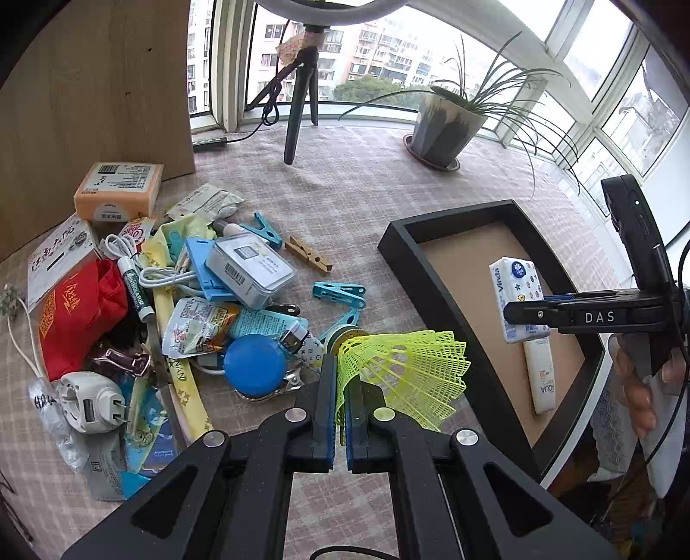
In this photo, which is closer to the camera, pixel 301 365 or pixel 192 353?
pixel 192 353

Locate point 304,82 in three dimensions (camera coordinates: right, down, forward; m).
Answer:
(-0.052, -0.299, 0.290)

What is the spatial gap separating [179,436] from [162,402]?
3.1cm

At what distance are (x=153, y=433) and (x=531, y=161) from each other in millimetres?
1257

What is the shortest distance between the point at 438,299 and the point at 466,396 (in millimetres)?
111

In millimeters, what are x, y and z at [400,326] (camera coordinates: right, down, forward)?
(62, 37, 272)

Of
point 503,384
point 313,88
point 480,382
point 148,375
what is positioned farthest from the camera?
point 313,88

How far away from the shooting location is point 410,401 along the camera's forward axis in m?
0.130

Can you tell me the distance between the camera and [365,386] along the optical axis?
103mm

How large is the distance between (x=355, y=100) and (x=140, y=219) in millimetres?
495

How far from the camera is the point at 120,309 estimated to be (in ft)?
0.535

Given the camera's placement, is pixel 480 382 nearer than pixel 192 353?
No

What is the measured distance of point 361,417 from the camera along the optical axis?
0.083m

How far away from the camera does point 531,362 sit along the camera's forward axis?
0.271 meters

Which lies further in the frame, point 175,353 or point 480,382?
point 480,382

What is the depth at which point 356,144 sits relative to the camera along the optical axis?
1.412 feet

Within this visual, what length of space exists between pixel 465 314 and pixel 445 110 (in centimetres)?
33.5

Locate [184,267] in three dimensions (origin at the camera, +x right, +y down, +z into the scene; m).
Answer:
(-0.145, -0.022, 0.215)

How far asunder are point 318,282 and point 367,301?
0.056 metres

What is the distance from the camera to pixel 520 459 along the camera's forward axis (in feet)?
0.609

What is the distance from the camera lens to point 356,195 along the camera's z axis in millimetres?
355

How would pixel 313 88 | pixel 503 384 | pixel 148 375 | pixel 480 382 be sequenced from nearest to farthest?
pixel 148 375 < pixel 480 382 < pixel 503 384 < pixel 313 88

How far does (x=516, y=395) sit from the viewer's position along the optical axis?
25.8cm
